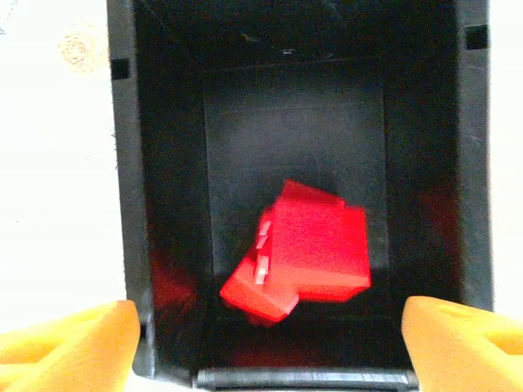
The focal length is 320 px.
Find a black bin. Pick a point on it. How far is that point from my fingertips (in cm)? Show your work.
Where the fingertips would meet: at (270, 312), depth ~ 9.4 cm
Black bin: at (351, 98), depth ~ 17.1 cm
Forward = object depth - fingertip depth = 17.1 - 9.4 = 7.7 cm
Right of the fingertips ~ 4.5 cm
Down from the fingertips ~ -8.7 cm
Straight-line distance = sqrt(forward**2 + right**2 + down**2) = sqrt(7.7**2 + 4.5**2 + (-8.7)**2) = 12.5 cm
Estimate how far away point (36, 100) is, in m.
0.192
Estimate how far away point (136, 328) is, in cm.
9.4
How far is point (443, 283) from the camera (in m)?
0.114
